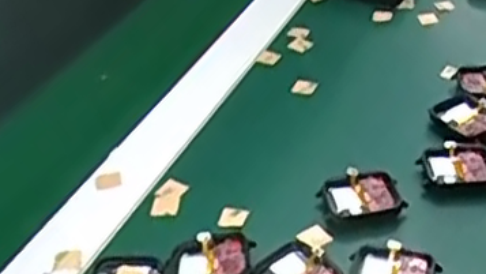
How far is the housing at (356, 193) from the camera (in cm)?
49.6
